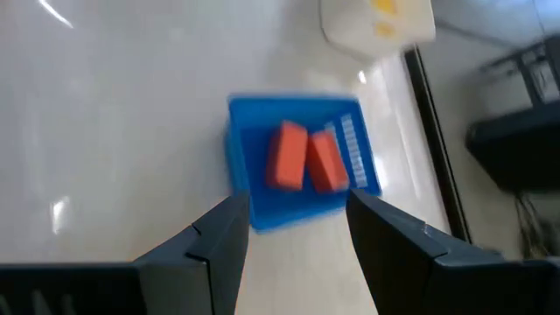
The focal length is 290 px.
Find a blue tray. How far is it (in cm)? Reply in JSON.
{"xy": [331, 113], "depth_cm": 31.6}
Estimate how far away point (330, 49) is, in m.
0.391
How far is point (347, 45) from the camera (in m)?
0.391
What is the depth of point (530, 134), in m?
1.917
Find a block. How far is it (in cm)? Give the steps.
Pixel: (289, 143)
Edge pixels: (283, 188), (290, 123)
Size in pixels = √((290 − 283)² + (188 − 123)²) = 65 px
Actual size ≈ 6.7 cm
Distance from the camera = focal length × actual size ÷ size in pixels = 290 × 6.7 ÷ 65 = 29.9 cm
